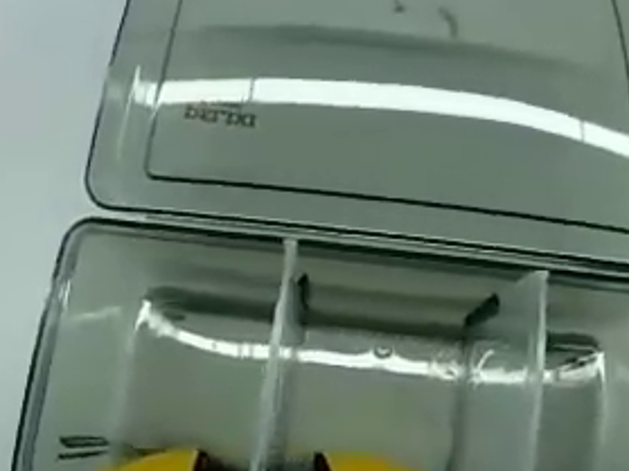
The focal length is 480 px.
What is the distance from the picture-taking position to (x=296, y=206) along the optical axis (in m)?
0.11

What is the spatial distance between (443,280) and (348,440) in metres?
0.06

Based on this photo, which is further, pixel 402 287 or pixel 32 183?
pixel 32 183

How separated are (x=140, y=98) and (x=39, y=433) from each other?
0.09m

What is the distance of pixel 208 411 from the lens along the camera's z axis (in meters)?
0.13

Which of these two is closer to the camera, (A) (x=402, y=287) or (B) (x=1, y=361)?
(A) (x=402, y=287)

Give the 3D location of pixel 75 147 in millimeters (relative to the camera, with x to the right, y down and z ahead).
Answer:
(-95, -36, 171)

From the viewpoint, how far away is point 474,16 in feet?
0.38

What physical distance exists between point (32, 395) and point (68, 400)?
13 millimetres

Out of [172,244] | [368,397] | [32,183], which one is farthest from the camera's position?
[32,183]

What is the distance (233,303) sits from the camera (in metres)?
0.14

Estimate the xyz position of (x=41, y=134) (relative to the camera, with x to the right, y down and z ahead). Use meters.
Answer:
(-0.114, -0.044, 0.174)

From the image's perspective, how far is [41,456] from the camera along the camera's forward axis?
3.59 inches

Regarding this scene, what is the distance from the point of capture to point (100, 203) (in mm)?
112

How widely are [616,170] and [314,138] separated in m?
0.08

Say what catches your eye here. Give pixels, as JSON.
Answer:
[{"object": "thin translucent plastic divider", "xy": [276, 370]}, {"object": "clear flat lid", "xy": [388, 55]}, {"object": "clear rectangular plastic box", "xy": [614, 390]}]

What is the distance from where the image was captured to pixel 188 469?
9.7 cm

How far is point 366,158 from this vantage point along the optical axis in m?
0.12
